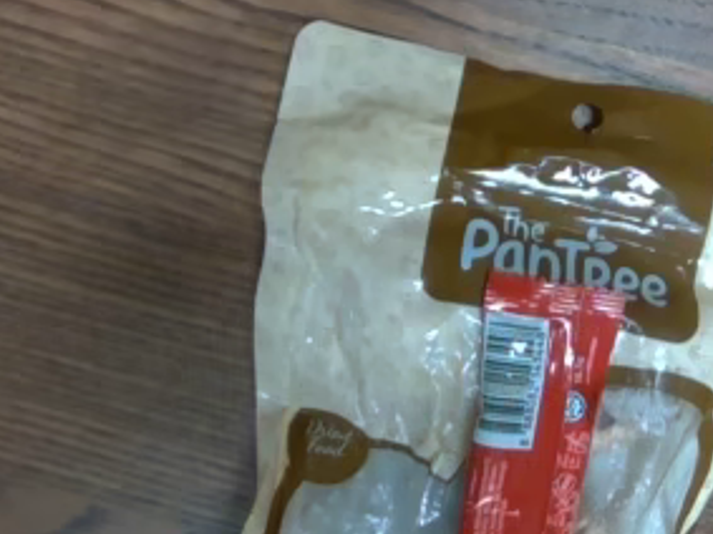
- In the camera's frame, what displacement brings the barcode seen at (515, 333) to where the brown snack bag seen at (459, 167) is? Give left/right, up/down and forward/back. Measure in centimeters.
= left: 1.3, up: 4.1, forward: 0.7
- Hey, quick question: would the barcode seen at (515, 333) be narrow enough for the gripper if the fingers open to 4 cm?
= yes
